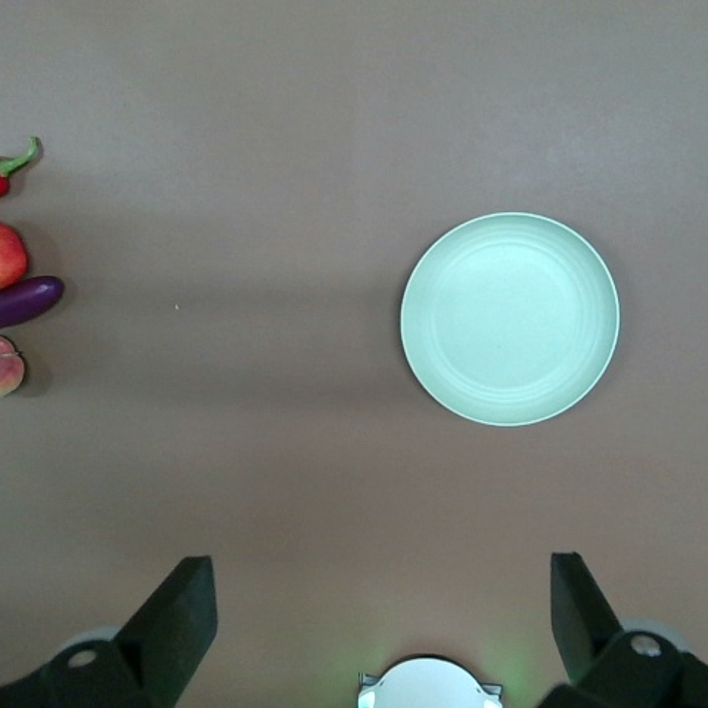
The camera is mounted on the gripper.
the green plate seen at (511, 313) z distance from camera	60 centimetres.
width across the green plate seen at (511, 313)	22 centimetres.
